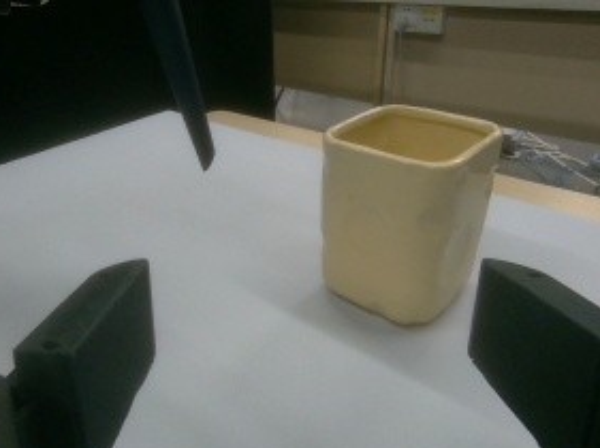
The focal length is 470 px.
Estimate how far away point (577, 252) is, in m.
0.346
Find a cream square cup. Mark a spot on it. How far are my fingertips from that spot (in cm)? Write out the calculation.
Where the fingertips would meet: at (307, 283), depth ≈ 11.2 cm
Cream square cup: at (383, 276), depth ≈ 27.1 cm
Ahead = object depth - fingertip depth = 27.1 - 11.2 = 15.9 cm
Right of the fingertips ≈ 5.7 cm
Down from the fingertips ≈ 0.5 cm
Distance = √(ahead² + right² + down²) = √(15.9² + 5.7² + 0.5²) = 16.9 cm
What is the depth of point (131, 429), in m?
0.236
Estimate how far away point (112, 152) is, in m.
0.562
